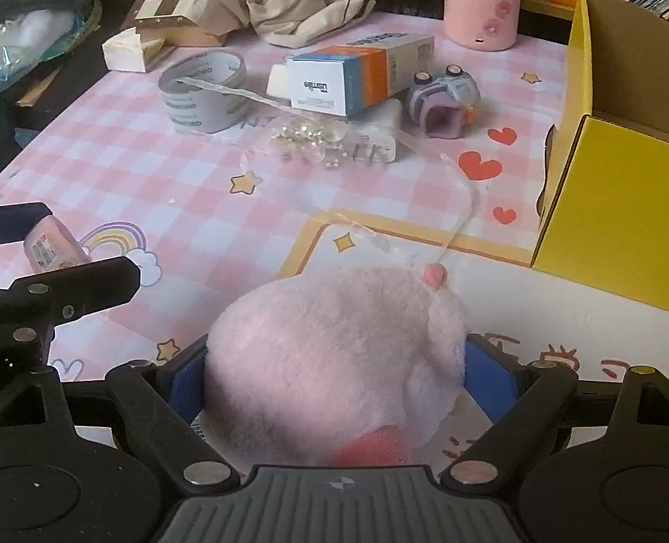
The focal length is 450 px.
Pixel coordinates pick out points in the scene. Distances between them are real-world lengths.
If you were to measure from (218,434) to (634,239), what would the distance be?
22.9cm

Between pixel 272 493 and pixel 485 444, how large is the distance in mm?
33

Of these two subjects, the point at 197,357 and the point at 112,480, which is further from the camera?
the point at 197,357

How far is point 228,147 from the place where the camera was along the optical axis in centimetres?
36.8

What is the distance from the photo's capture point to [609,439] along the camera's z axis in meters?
0.060

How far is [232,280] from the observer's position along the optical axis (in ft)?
0.944

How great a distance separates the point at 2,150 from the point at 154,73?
0.238 metres

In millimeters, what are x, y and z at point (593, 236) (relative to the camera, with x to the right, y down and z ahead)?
(146, -17, 227)

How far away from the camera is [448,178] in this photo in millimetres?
324

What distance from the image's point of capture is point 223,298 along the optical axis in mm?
280

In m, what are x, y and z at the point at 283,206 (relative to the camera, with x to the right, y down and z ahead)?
(-0.036, -0.046, 0.322)

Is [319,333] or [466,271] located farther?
[466,271]

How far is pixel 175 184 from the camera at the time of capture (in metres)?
0.348

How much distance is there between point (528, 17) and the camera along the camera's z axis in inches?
18.33

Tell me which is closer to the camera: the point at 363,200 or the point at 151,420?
the point at 151,420

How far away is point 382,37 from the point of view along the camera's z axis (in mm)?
371

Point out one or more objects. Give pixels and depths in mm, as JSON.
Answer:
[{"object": "fluffy pink plush toy", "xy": [329, 357], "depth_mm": 108}]

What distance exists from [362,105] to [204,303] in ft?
0.588
